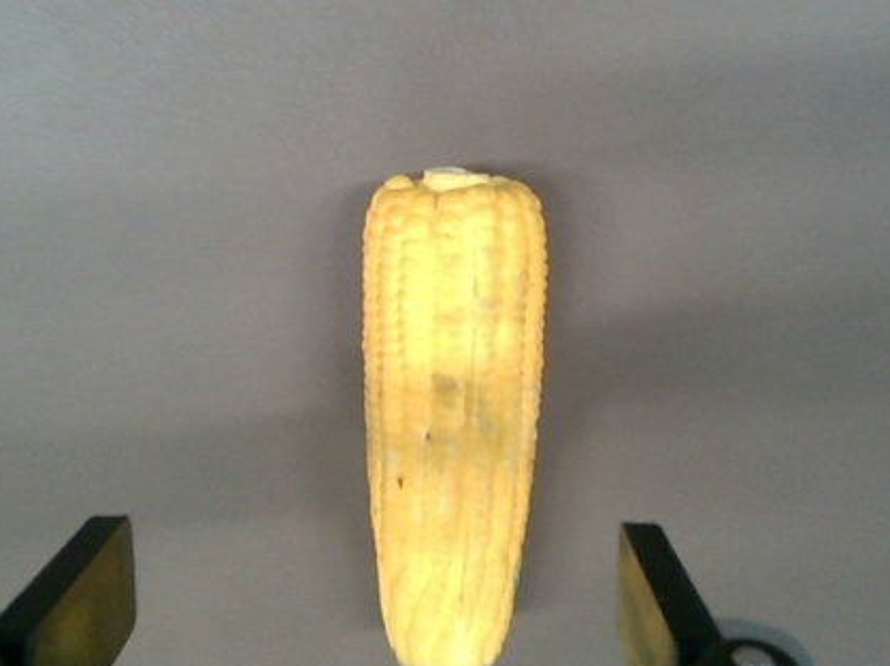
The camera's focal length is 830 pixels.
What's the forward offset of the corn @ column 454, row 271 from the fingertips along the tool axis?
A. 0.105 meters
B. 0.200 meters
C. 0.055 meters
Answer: C
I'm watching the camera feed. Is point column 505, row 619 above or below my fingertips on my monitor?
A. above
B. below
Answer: B
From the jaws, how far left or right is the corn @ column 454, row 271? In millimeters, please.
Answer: 16 millimeters right.
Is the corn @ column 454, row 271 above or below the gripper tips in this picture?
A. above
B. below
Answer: A
